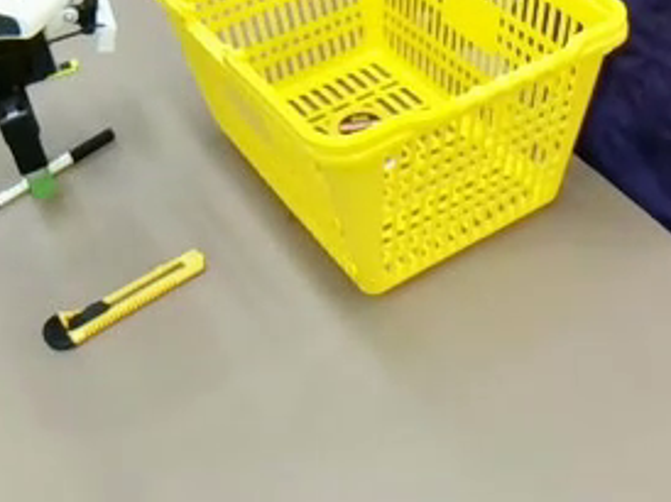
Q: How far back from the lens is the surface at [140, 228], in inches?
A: about 30.3 inches
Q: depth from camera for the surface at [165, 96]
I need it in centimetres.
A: about 90.0 centimetres
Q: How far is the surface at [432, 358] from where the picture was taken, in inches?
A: about 25.2 inches
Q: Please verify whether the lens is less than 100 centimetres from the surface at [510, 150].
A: yep
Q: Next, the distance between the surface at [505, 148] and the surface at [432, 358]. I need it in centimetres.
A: about 16.0 centimetres
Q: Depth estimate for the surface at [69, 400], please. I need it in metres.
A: about 0.651 metres
